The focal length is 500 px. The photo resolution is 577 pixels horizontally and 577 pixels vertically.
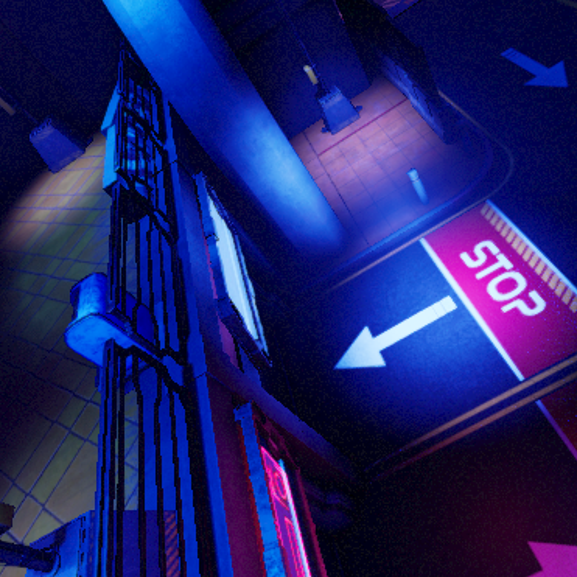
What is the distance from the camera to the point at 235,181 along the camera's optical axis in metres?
10.9

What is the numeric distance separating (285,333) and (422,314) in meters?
3.47

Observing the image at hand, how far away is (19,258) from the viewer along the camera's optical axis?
11.5m

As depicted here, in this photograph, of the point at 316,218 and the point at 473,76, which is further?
the point at 473,76

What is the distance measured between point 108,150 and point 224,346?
5194mm

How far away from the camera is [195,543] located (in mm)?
4581

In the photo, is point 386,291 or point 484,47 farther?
point 484,47

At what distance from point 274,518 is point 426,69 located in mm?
10739

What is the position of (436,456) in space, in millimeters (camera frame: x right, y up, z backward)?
(2640, -2983, -8740)

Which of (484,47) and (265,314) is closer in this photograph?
(265,314)

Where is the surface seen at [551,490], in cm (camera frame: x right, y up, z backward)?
(408, -313, -754)

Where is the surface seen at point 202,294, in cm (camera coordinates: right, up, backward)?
(-118, -9, -705)

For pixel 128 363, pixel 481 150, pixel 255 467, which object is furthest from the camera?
pixel 481 150

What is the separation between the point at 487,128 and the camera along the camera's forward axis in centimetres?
1291

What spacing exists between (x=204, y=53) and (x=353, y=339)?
6.56m

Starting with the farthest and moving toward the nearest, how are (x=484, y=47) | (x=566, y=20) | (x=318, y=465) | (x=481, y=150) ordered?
(x=484, y=47)
(x=566, y=20)
(x=481, y=150)
(x=318, y=465)

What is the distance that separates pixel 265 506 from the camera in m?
4.60

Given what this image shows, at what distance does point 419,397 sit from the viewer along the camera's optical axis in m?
9.55

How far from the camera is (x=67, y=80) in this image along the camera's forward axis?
13.7 meters

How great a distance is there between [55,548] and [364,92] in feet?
51.8

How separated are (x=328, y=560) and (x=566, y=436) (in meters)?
4.39

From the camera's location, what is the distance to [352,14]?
16.4 metres

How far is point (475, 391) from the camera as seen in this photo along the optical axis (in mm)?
9051
